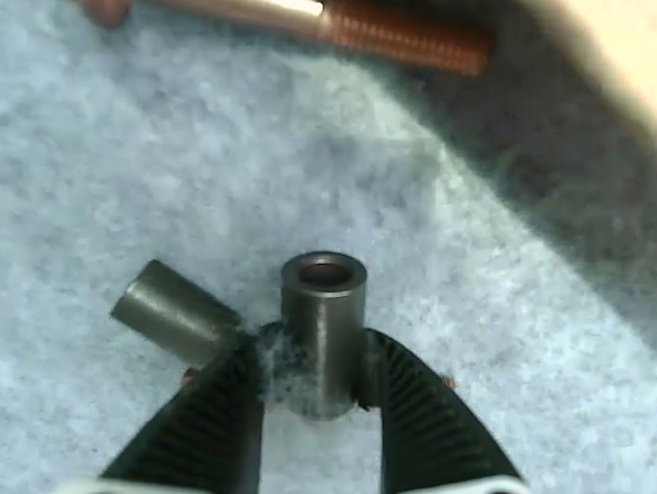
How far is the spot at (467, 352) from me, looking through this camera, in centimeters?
It's 13.2 cm away.
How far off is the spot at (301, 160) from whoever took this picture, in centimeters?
I'd estimate 10.9 cm.
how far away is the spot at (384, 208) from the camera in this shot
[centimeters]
Approximately 11.3 cm.
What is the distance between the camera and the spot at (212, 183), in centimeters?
About 11.5 cm.
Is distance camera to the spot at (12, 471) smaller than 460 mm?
Yes
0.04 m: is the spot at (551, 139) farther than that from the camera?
Yes
